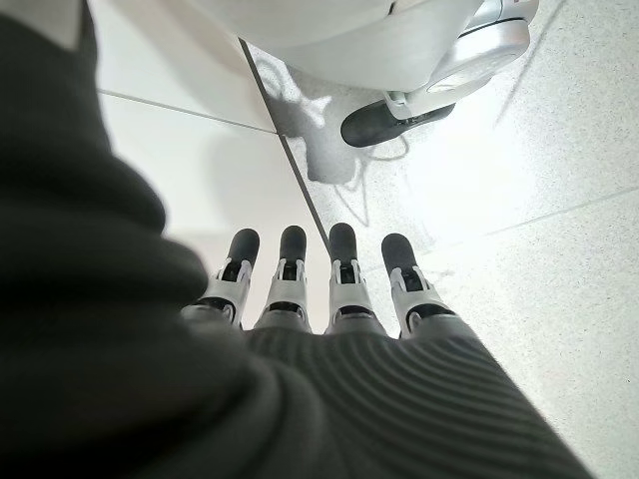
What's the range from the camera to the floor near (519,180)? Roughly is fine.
Its depth is about 0.48 m.
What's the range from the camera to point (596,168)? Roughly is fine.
Its depth is about 0.44 m.
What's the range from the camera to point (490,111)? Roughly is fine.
Its depth is about 0.47 m.
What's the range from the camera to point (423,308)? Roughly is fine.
Its depth is about 0.09 m.
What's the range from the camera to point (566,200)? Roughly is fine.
Its depth is about 0.47 m.
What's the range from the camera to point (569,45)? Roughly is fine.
Its depth is about 0.41 m.
